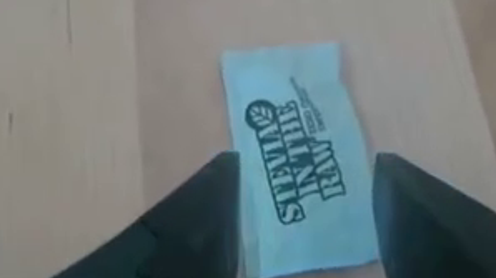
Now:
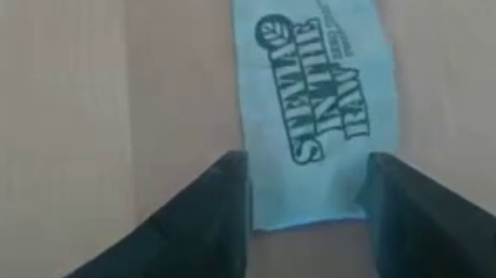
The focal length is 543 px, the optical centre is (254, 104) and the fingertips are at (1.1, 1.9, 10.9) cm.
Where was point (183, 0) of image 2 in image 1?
[187, 89]
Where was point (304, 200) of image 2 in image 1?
[290, 253]
